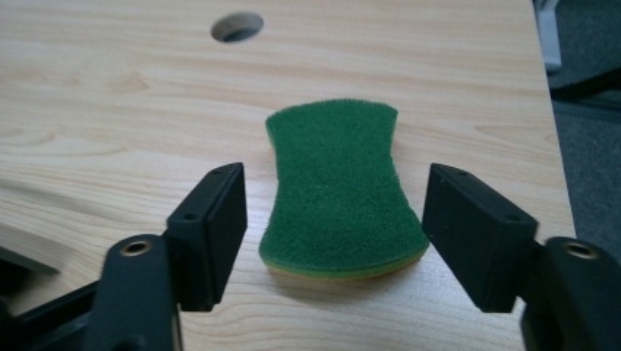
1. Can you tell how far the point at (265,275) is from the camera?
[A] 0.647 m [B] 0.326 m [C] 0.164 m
C
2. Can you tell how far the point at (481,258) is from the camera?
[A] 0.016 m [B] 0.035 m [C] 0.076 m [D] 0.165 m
C
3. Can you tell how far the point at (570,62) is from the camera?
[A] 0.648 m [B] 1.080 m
B
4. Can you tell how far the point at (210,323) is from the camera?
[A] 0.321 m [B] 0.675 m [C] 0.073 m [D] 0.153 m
D
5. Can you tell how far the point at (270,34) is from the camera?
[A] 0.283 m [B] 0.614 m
A
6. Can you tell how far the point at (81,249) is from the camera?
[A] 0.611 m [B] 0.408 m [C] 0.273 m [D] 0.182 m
D
